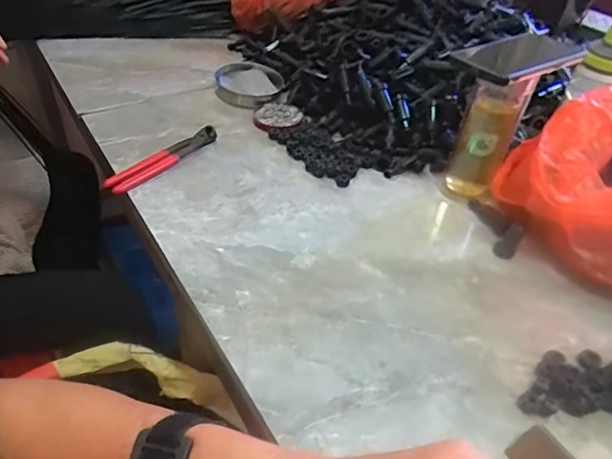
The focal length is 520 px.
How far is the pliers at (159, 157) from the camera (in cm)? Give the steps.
Opposite edges: (104, 190), (216, 130)
Real size across the line of sight ≈ 18.1 cm
Size in pixels = √((216 − 104)² + (190 − 130)²) = 127 px
Depth = focal length × real size ÷ size in pixels = 520 × 18.1 ÷ 127 = 74.1 cm
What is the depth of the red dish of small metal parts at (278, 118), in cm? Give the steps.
Opposite edges: (252, 120), (302, 111)
Real size across the line of sight ≈ 8.2 cm
Size in pixels = √((302 − 252)² + (120 − 111)²) = 51 px
Depth = focal length × real size ÷ size in pixels = 520 × 8.2 ÷ 51 = 83.6 cm
